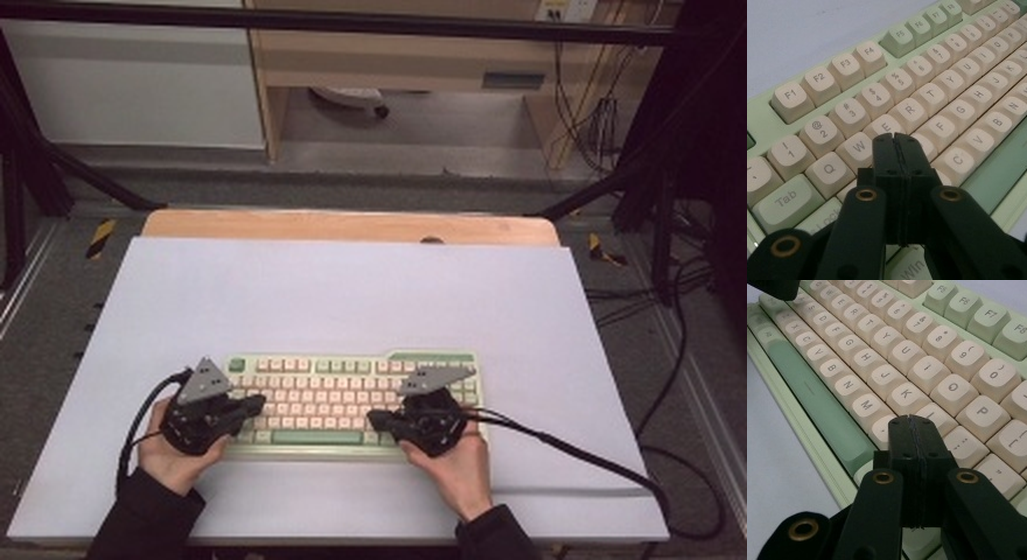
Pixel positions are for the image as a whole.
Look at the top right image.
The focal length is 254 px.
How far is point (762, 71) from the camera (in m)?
0.197
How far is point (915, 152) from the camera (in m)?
0.084
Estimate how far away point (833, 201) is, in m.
0.115
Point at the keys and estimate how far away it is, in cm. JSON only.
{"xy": [893, 124], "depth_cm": 13.8}
